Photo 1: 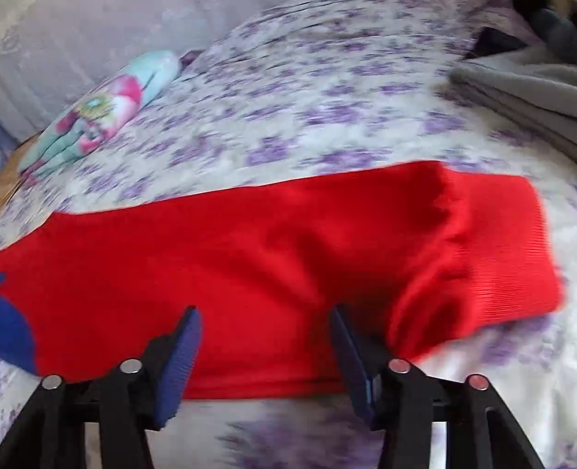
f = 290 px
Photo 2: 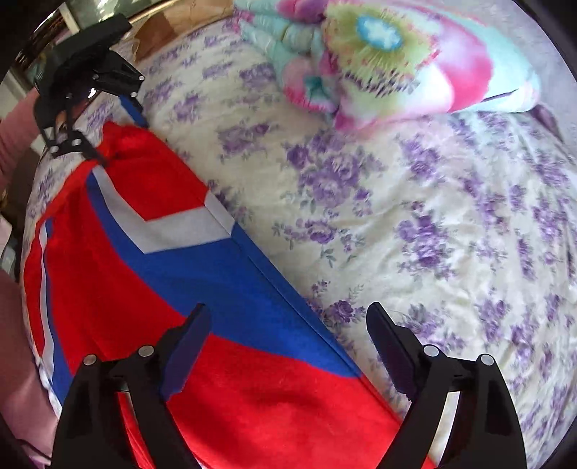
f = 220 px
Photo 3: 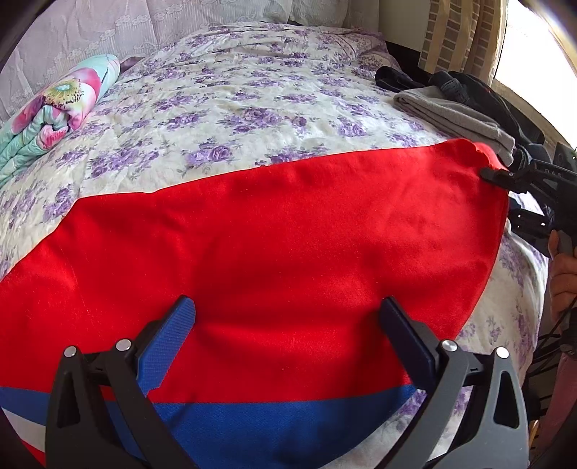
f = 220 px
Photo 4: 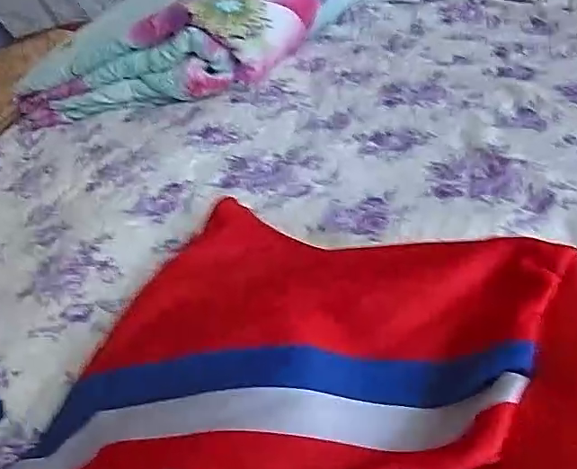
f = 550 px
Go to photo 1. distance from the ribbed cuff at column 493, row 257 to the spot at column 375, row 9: 66.0 centimeters.
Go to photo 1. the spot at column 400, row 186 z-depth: 12.4 centimeters.
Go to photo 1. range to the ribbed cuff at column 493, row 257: 9.4 centimeters.
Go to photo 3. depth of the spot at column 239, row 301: 9.9 centimeters.
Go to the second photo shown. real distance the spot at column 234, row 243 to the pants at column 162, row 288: 6.8 centimeters.
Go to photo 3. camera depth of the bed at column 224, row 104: 25.1 centimeters.
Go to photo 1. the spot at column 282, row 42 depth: 56.0 centimeters.
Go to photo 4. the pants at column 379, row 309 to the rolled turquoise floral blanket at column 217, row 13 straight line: 46.1 centimeters.
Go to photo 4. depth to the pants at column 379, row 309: 18.9 centimeters.
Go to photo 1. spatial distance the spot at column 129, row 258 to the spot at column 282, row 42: 61.1 centimeters.
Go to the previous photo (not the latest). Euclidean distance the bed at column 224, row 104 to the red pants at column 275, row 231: 22.9 centimeters.
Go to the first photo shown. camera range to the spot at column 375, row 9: 48.0 centimeters.
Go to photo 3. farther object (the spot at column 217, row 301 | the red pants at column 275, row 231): The red pants at column 275, row 231.
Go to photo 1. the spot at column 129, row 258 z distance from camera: 17.8 centimeters.
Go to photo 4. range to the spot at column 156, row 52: 60.9 centimeters.
